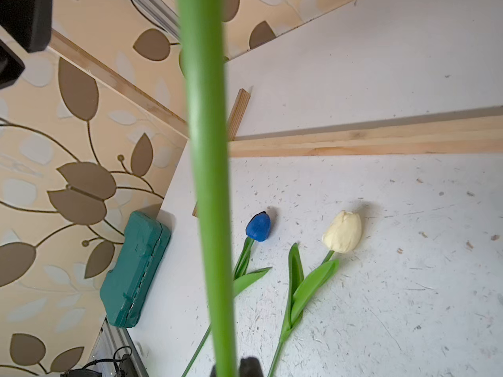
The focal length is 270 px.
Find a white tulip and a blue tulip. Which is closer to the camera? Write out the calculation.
White tulip: at (342, 236), depth ~ 27.7 cm
Blue tulip: at (258, 228), depth ~ 37.9 cm
Depths: 27.7 < 37.9
Answer: white tulip
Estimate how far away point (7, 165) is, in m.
0.594
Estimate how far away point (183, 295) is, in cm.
51.7
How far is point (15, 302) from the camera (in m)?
0.657
